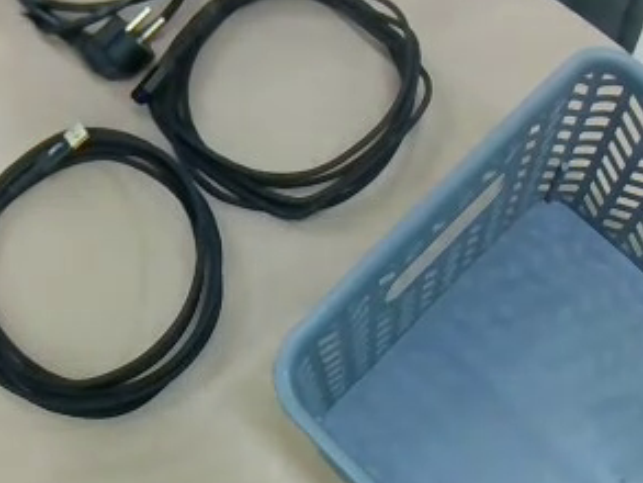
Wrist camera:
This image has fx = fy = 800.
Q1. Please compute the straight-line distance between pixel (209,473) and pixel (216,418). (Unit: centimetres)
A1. 2.9 centimeters

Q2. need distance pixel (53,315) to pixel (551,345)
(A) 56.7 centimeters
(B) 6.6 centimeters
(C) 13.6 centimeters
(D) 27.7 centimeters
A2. D

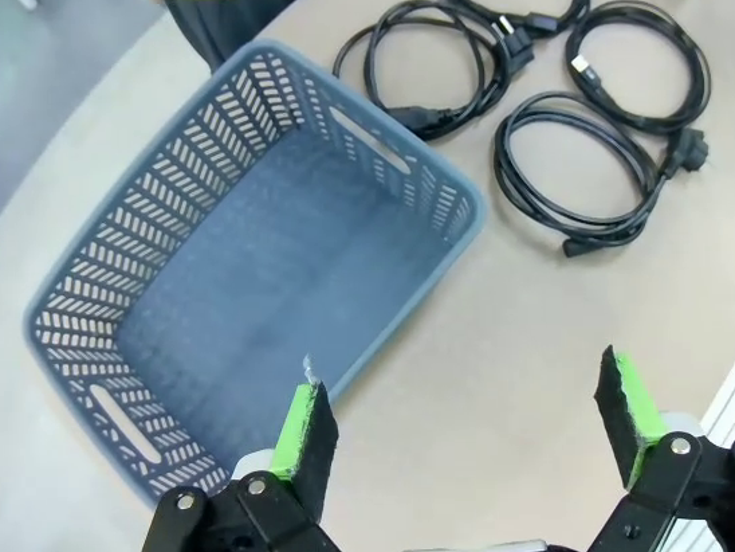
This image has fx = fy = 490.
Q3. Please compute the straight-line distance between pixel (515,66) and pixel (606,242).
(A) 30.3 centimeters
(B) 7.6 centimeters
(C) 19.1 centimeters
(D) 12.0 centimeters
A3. C

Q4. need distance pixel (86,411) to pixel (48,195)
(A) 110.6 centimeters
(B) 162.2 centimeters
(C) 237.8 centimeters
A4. B

